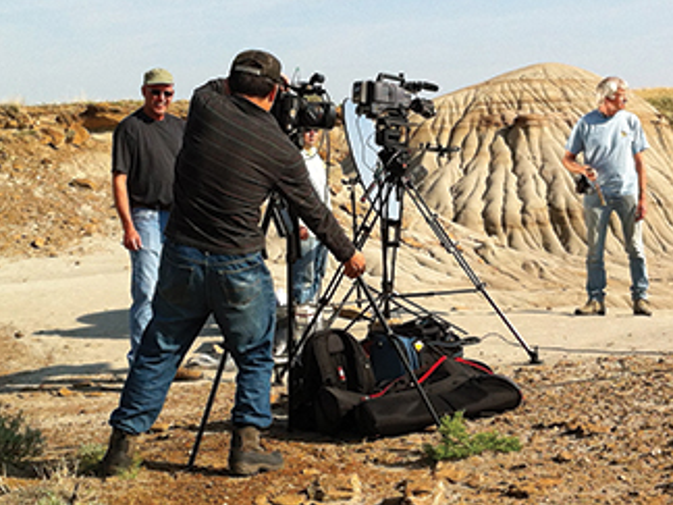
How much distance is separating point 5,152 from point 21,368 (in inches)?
400

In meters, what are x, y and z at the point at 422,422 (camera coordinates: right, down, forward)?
(0.44, 0.87, 5.28)

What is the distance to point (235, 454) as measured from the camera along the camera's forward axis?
4.69 m

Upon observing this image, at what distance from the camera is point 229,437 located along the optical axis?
549cm

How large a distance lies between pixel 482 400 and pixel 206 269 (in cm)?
188

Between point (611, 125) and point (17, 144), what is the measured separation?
12.1m

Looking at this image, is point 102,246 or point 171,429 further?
point 102,246

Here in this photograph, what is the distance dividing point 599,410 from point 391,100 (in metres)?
2.18

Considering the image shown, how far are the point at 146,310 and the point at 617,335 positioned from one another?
367 cm

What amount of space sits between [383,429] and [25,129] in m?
14.8

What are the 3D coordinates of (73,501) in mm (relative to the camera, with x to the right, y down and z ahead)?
(-1075, 1020, 4328)

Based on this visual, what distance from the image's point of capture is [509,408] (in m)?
5.61

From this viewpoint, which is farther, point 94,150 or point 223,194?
point 94,150

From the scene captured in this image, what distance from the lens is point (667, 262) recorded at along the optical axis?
57.2 feet

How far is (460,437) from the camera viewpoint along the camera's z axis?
16.0 ft

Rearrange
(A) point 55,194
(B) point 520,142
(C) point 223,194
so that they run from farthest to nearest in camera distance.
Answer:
1. (B) point 520,142
2. (A) point 55,194
3. (C) point 223,194

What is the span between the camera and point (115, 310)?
10.00 m

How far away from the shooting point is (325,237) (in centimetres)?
448

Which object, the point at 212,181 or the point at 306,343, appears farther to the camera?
the point at 306,343

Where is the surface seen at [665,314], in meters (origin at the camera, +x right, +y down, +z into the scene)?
(2.87, 0.54, 8.93)

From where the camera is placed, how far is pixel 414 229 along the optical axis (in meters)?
15.1

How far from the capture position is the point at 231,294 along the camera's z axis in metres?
4.40

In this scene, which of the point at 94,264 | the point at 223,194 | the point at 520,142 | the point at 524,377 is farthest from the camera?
the point at 520,142
